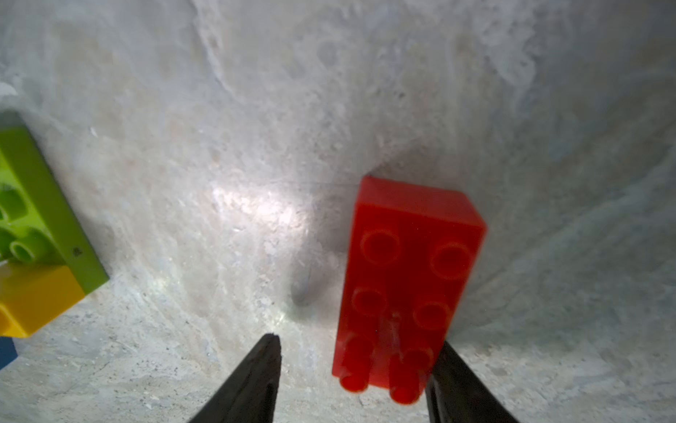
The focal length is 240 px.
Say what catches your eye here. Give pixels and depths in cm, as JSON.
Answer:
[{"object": "red brick", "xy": [410, 278], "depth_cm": 6.5}]

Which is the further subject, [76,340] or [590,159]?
[76,340]

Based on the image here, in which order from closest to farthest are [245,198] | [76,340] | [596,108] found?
[596,108]
[245,198]
[76,340]

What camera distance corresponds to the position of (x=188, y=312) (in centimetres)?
11.4

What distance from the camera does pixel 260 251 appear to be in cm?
9.2

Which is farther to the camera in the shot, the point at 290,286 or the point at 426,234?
the point at 290,286

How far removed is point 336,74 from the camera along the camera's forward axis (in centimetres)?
6.4

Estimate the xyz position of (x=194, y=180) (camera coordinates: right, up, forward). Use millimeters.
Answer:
(-48, 10, 84)

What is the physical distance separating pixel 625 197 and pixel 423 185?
5.4cm

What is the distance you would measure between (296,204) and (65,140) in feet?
0.27

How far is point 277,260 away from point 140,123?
6.0 cm

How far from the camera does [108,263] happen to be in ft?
0.36

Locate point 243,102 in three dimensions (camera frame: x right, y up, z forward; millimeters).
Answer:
(-27, 29, 70)

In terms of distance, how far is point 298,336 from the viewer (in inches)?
4.26

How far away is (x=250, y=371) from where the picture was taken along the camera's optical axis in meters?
0.08

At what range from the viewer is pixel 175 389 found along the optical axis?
0.485 ft

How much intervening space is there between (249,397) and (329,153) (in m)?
0.07

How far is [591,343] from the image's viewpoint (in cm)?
8.5
